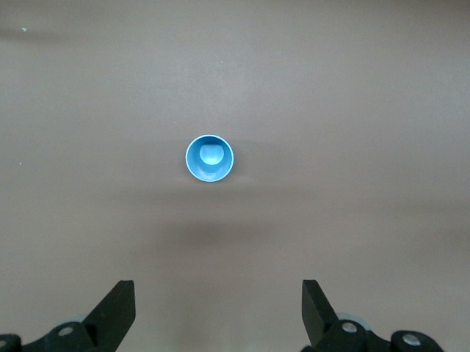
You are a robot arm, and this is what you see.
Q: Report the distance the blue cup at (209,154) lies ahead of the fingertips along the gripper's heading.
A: 405 millimeters ahead.
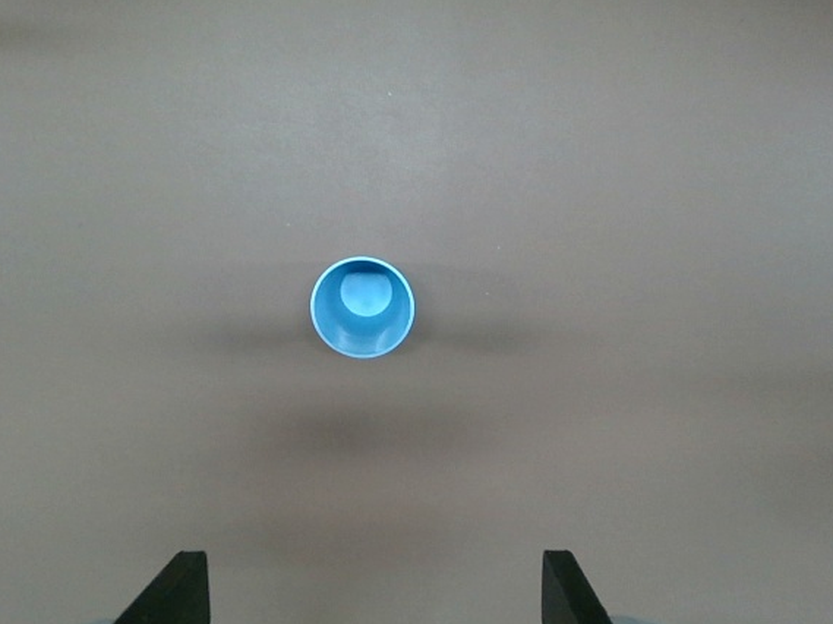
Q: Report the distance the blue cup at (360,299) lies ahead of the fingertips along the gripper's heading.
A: 370 millimeters ahead.
